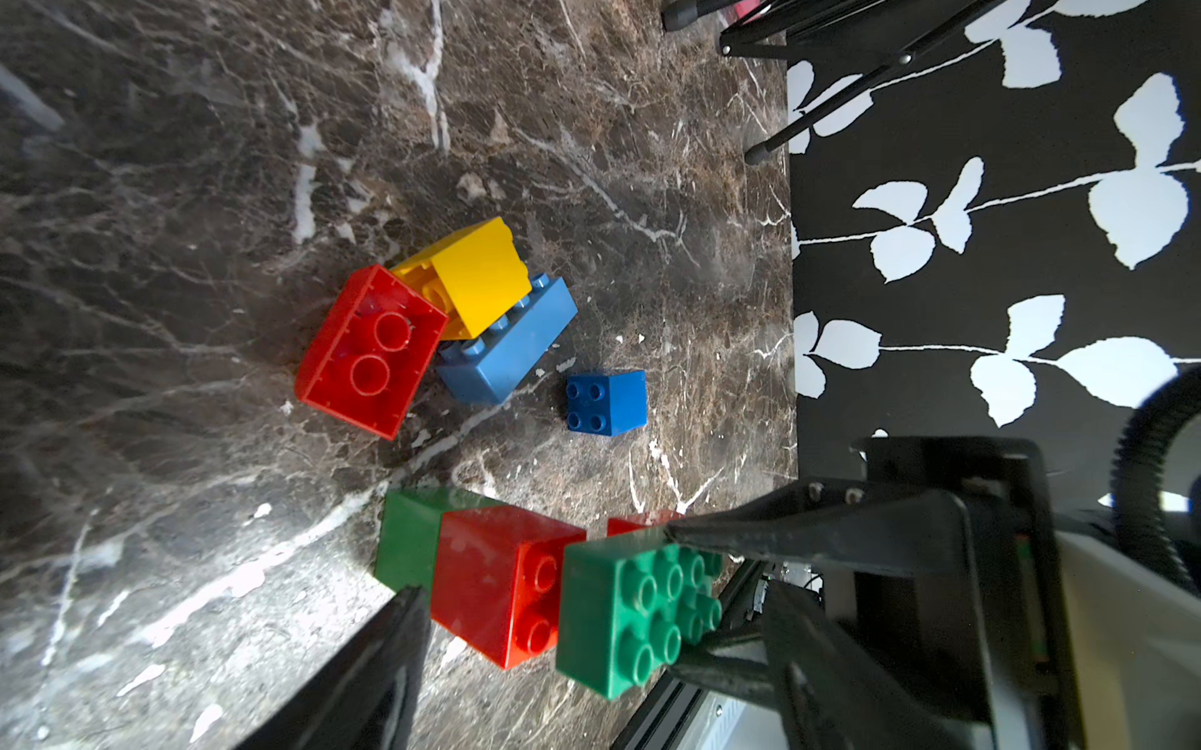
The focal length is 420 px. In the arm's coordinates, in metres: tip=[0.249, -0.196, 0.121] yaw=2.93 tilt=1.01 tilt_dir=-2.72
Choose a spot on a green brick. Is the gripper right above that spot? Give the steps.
Green brick: pixel (406, 538)
Where the gripper would land: (456, 550)
Offset right in the picture ~ 0.004 m
Offset up in the picture ~ -0.005 m (measured in the arm's xy plane; from this camera angle, the point appears above the landing spot)
Picture right, in the arm's axes = (cos(yaw), sin(yaw)) = (cos(2.93), sin(2.93)) = (-0.978, 0.210)
Picture up, in the arm's axes = (-sin(yaw), cos(yaw)) = (-0.210, -0.978)
Move = offset right * picture right + offset up * picture up = 0.004 * (-0.978, 0.210) + (-0.005) * (-0.210, -0.978) = (-0.003, 0.006) m
Target = tip + move = (0.249, -0.196) + (-0.003, 0.006) = (0.246, -0.190) m
Distance to move = sqrt((-0.003)**2 + 0.006**2) = 0.007 m
Lined up (within 0.02 m)? 0.007 < 0.02, so yes
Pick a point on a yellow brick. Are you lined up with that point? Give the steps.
Yellow brick: pixel (478, 274)
Where the gripper would land: (456, 550)
Offset right in the picture ~ 0.024 m
Offset up in the picture ~ 0.087 m
Picture right, in the arm's axes = (cos(yaw), sin(yaw)) = (cos(2.93), sin(2.93)) = (-0.978, 0.210)
Picture up, in the arm's axes = (-sin(yaw), cos(yaw)) = (-0.210, -0.978)
Move = offset right * picture right + offset up * picture up = 0.024 * (-0.978, 0.210) + 0.087 * (-0.210, -0.978) = (-0.042, -0.080) m
Target = tip + move = (0.249, -0.196) + (-0.042, -0.080) = (0.207, -0.276) m
Distance to move = sqrt((-0.042)**2 + (-0.080)**2) = 0.090 m
Lined up (within 0.02 m)? 0.090 >= 0.02, so no
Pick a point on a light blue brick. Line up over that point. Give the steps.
Light blue brick: pixel (515, 343)
Where the gripper would land: (456, 550)
Offset right in the picture ~ 0.044 m
Offset up in the picture ~ 0.063 m
Picture right, in the arm's axes = (cos(yaw), sin(yaw)) = (cos(2.93), sin(2.93)) = (-0.978, 0.210)
Picture up, in the arm's axes = (-sin(yaw), cos(yaw)) = (-0.210, -0.978)
Move = offset right * picture right + offset up * picture up = 0.044 * (-0.978, 0.210) + 0.063 * (-0.210, -0.978) = (-0.056, -0.052) m
Target = tip + move = (0.249, -0.196) + (-0.056, -0.052) = (0.193, -0.248) m
Distance to move = sqrt((-0.056)**2 + (-0.052)**2) = 0.076 m
Already lined up (within 0.02 m)? 0.076 >= 0.02, so no
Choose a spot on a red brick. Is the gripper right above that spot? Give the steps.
Red brick: pixel (370, 349)
Where the gripper would land: (456, 550)
Offset right in the picture ~ -0.010 m
Offset up in the picture ~ 0.058 m
Picture right, in the arm's axes = (cos(yaw), sin(yaw)) = (cos(2.93), sin(2.93)) = (-0.978, 0.210)
Picture up, in the arm's axes = (-sin(yaw), cos(yaw)) = (-0.210, -0.978)
Move = offset right * picture right + offset up * picture up = -0.010 * (-0.978, 0.210) + 0.058 * (-0.210, -0.978) = (-0.002, -0.059) m
Target = tip + move = (0.249, -0.196) + (-0.002, -0.059) = (0.247, -0.255) m
Distance to move = sqrt((-0.002)**2 + (-0.059)**2) = 0.059 m
Lined up (within 0.02 m)? 0.059 >= 0.02, so no
